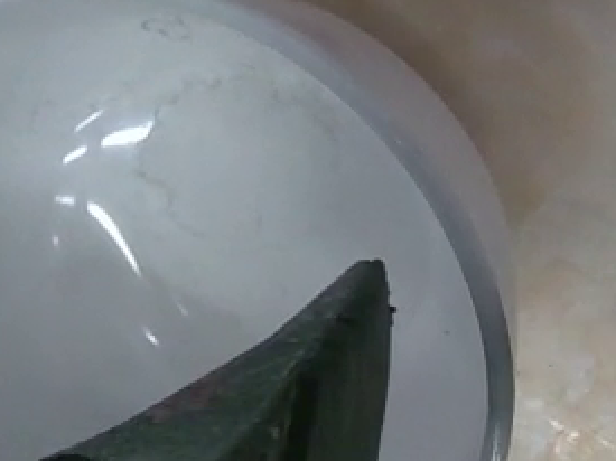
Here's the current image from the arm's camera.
> What's the 3D distance the surface at (x=222, y=171) to the surface at (x=231, y=128) (centimeters)? Reply in plain English.
Around 1cm, point to point.
> Is the surface at (x=131, y=433) less than 5cm from the camera? Yes or no?
No.
> What's the range from the camera to the white bowl near (x=142, y=251) (centimeters)? Reply in plain English.
Estimated at 20cm.
> Tell me the distance between the surface at (x=267, y=153) and the surface at (x=565, y=166). (Unit: centimeters) Reply in plain English.
Somewhere around 5cm.
> For this photo, is the surface at (x=222, y=171) or the surface at (x=178, y=435) closer to the camera? Reply in plain English.
The surface at (x=178, y=435) is in front.
